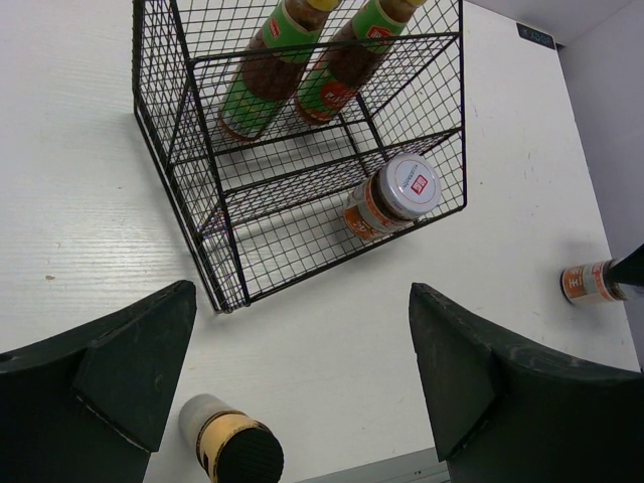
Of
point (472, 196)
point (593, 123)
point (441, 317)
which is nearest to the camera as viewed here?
point (441, 317)

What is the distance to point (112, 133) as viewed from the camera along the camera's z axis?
0.387m

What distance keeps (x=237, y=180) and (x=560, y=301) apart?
0.530 meters

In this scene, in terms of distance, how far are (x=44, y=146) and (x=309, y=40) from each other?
0.263 meters

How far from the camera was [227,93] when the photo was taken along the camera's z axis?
1.166ft

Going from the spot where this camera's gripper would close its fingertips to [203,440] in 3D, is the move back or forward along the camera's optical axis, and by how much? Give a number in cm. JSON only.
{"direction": "forward", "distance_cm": 9.5}

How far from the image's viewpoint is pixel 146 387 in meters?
0.108

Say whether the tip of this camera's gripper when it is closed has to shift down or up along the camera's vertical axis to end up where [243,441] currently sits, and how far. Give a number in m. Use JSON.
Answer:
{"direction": "down", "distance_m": 0.090}

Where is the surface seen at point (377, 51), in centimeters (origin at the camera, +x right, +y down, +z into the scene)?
(5.5, -16.8, 34.2)

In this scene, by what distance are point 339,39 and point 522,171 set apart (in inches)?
17.48

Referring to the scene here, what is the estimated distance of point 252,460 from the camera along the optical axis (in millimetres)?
214

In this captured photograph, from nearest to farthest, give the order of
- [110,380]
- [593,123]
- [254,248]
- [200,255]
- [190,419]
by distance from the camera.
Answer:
1. [110,380]
2. [190,419]
3. [200,255]
4. [254,248]
5. [593,123]

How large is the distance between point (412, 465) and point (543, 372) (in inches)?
17.66

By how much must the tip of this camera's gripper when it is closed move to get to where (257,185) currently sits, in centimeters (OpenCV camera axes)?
(-3.6, -6.0, 13.9)

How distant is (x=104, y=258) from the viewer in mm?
360

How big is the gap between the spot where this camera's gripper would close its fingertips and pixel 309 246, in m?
0.299

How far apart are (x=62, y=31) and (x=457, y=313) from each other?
46.6 cm

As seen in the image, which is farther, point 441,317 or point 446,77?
point 446,77

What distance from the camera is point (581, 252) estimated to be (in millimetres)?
667

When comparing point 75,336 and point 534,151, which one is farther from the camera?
point 534,151

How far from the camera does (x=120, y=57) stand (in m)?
0.408

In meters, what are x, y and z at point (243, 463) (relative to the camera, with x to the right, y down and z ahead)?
(-0.039, 0.118, 0.211)

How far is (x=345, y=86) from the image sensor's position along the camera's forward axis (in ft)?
1.252

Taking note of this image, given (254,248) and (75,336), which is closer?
(75,336)

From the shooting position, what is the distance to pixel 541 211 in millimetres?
647

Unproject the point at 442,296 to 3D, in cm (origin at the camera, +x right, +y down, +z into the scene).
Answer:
(4.0, 1.6, 12.5)

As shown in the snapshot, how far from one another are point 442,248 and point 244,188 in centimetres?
34.1
